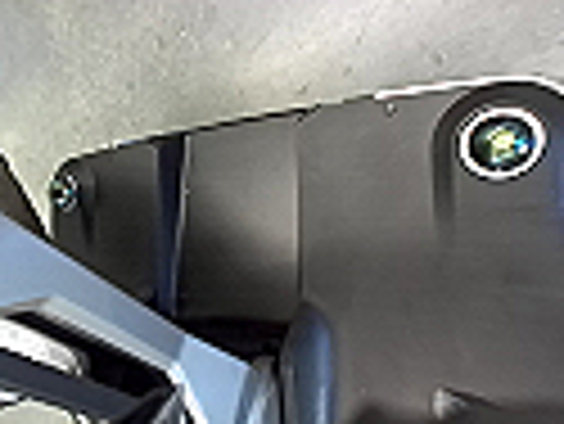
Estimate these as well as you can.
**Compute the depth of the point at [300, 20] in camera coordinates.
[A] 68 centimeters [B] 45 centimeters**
A

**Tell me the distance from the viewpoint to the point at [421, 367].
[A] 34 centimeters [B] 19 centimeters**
A

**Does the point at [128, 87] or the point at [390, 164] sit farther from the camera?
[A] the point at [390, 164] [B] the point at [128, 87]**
B

